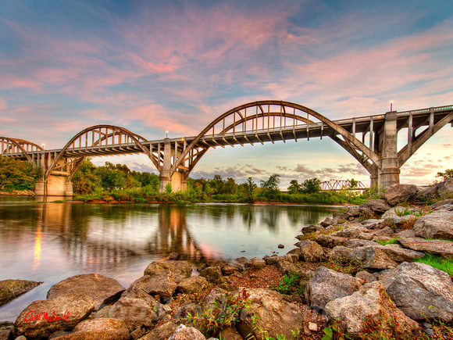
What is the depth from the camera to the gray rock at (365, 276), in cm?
395.4
